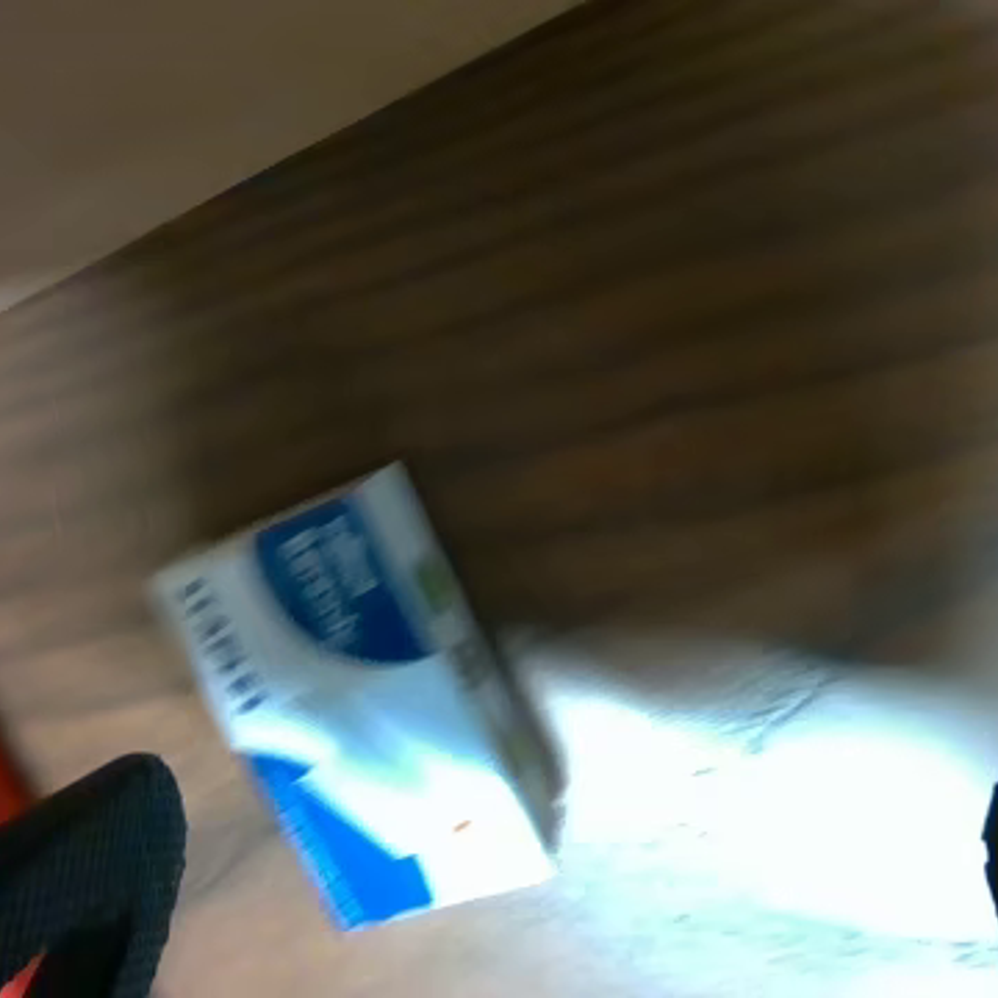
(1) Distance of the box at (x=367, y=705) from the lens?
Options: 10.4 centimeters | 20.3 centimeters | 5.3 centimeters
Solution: 10.4 centimeters
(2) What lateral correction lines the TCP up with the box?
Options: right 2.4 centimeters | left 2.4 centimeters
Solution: left 2.4 centimeters
